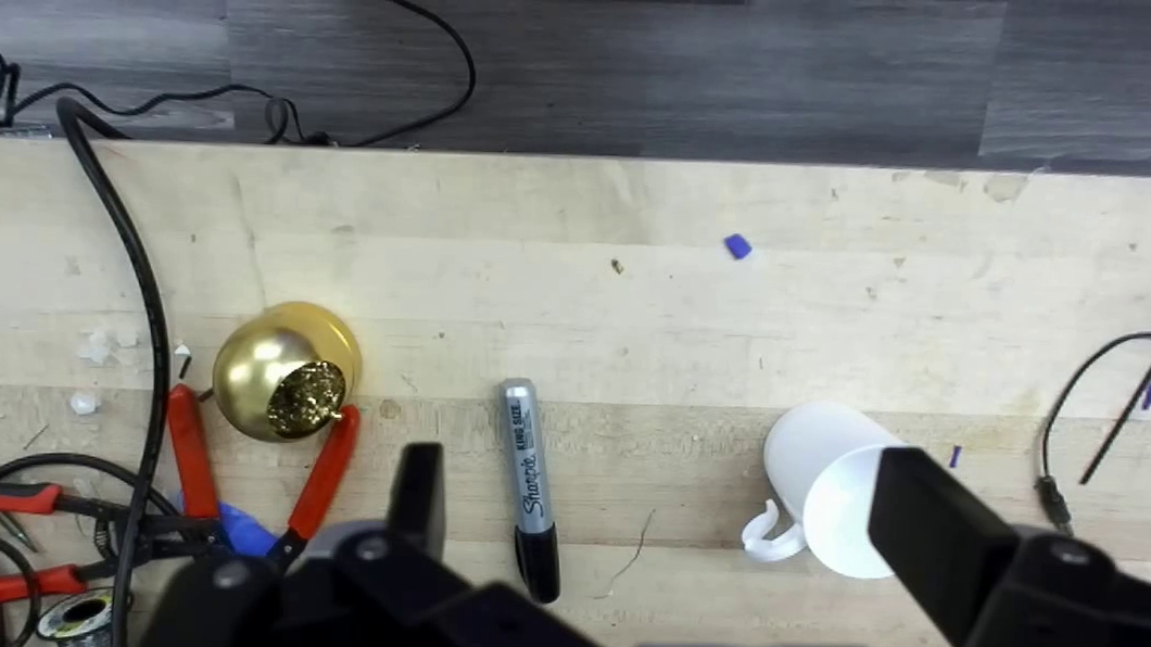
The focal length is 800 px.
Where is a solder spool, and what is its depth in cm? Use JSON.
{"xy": [75, 622], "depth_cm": 46.1}
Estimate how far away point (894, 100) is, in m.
1.215
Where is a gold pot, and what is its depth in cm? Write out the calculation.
Location: (287, 367)
Edge pixels: (223, 412), (351, 334)
Span in the image = √((351 - 223)² + (412 - 334)²) = 150 px
Physical span ≈ 7.8 cm
Distance = focal length × physical span / span in the image = 800 × 7.8 / 150 = 41.6 cm
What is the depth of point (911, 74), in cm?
120.4
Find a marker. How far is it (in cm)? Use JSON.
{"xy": [538, 557], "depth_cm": 47.0}
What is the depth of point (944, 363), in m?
0.453
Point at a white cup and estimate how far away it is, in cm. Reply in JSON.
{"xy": [823, 448], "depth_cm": 40.0}
